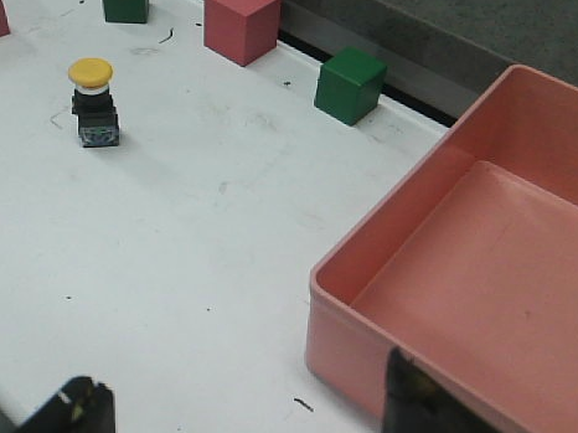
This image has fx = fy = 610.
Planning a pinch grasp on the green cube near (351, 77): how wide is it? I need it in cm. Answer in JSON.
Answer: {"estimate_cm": 6.7}
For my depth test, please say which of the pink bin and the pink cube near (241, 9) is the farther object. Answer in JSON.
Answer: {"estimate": "pink cube"}
